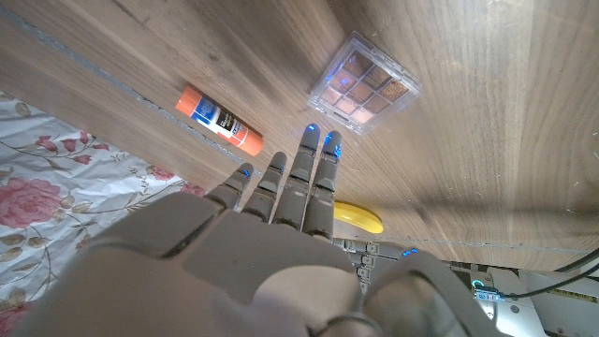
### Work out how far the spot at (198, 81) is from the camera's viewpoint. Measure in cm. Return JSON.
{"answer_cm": 22.7}

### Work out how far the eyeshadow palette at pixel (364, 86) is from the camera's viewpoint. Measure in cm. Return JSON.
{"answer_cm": 17.8}

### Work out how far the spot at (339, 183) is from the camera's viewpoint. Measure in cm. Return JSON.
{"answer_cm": 36.4}

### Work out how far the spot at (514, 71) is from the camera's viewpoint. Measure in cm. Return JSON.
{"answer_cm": 14.9}

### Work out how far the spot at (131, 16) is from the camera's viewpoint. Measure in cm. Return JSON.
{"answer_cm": 17.8}

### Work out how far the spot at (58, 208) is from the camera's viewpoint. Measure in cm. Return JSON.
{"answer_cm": 38.7}

